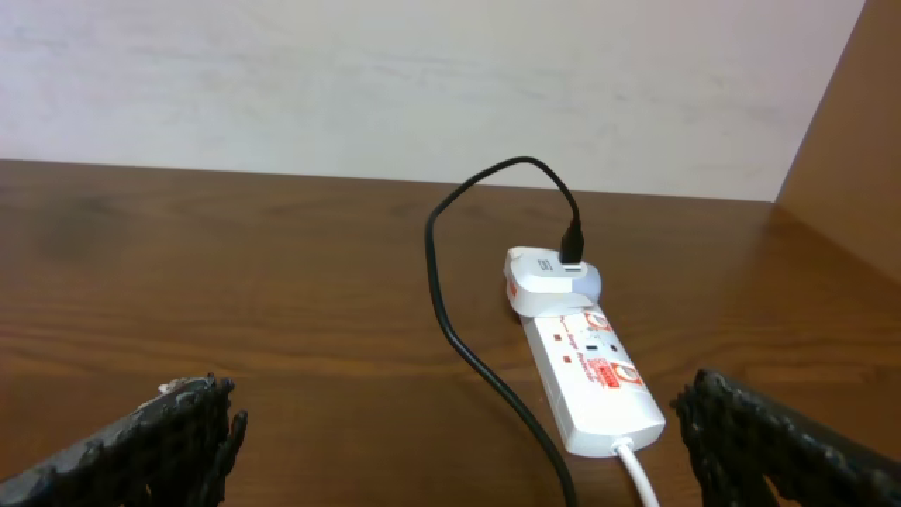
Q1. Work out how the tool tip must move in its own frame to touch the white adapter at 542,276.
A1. Right by 71 mm, down by 89 mm, forward by 234 mm

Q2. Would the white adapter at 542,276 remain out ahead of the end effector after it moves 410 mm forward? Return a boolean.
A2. False

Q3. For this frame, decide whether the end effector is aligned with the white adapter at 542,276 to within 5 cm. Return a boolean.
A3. False

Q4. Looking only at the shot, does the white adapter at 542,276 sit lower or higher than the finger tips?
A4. Higher

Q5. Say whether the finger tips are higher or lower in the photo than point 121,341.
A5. Lower

